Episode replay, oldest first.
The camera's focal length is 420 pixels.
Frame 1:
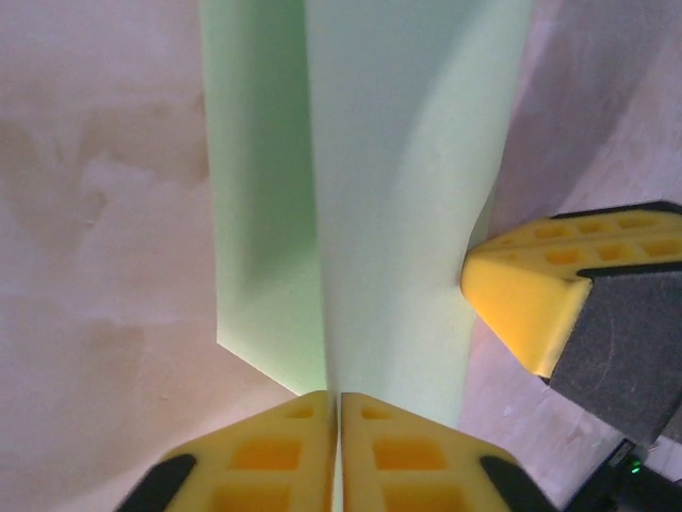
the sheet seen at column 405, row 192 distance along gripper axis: 40mm.
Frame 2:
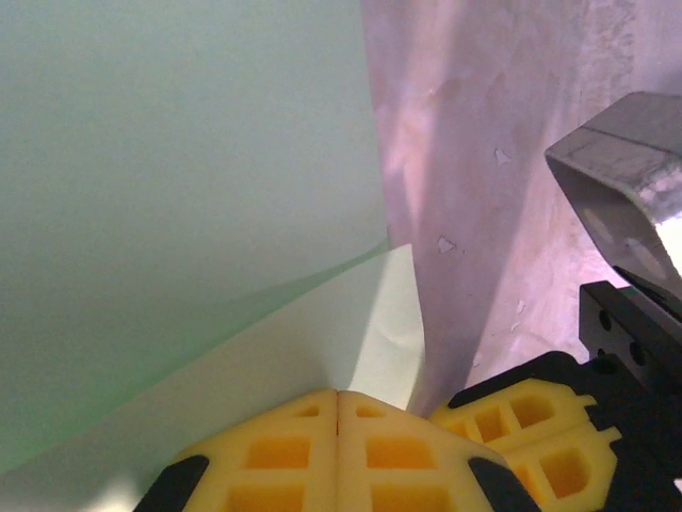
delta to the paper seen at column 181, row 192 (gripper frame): 26mm to the left; 52mm up; 4mm back.
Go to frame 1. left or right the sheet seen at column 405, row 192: Right.
